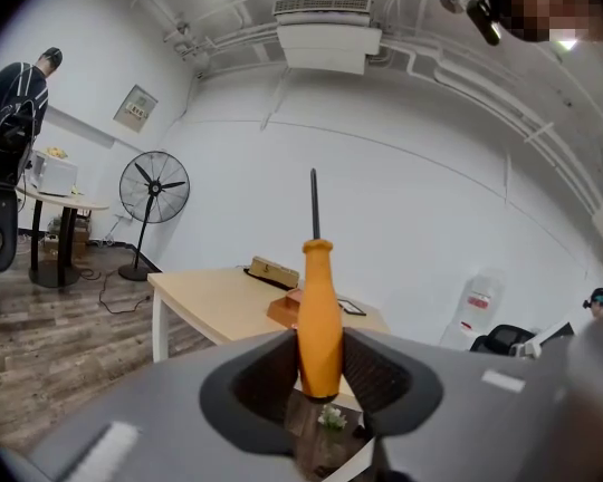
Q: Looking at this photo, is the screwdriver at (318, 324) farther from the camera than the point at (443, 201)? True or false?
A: False
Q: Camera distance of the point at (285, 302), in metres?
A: Around 0.670 metres
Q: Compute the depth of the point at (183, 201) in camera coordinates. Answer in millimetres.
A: Around 1758 millimetres
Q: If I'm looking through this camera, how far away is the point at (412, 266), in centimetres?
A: Around 113.4 centimetres
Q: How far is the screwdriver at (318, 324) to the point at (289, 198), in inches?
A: Around 56.3 inches
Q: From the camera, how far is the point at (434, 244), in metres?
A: Around 1.100 metres
